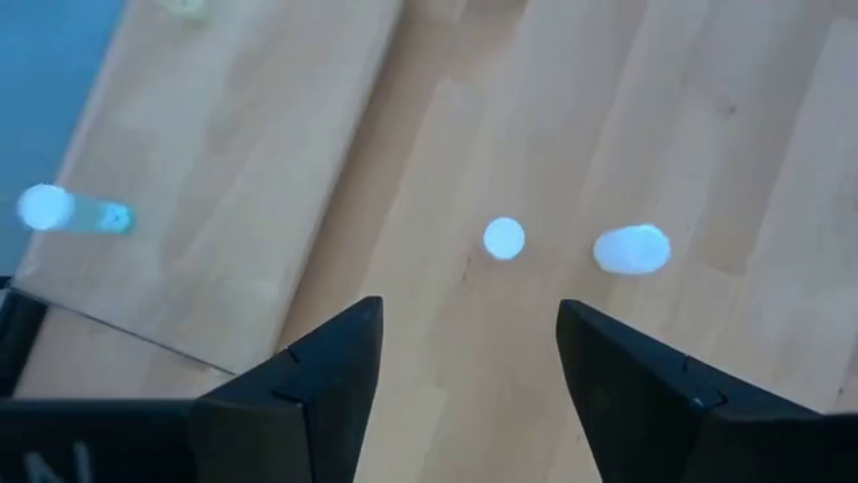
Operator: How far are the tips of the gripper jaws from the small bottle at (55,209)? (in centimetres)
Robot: I estimate 27.8 centimetres.
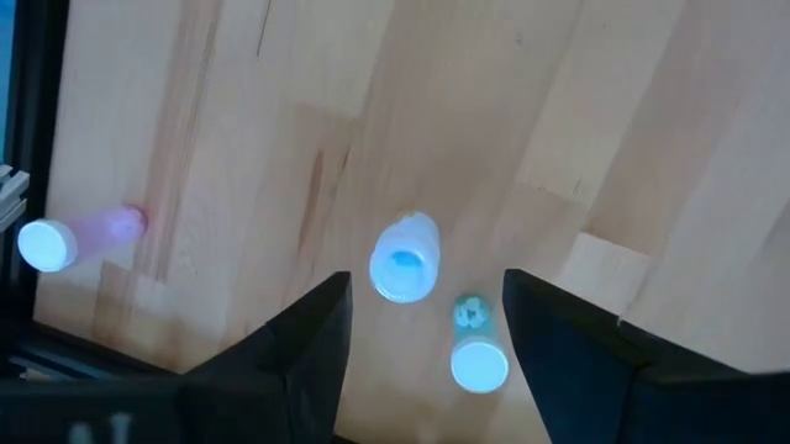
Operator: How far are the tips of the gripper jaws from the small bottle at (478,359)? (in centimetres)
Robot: I estimate 9.3 centimetres.
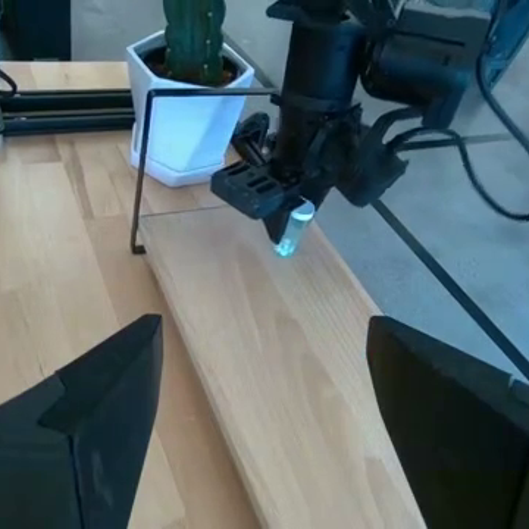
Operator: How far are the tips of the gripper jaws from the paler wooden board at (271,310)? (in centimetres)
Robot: I estimate 33.0 centimetres.
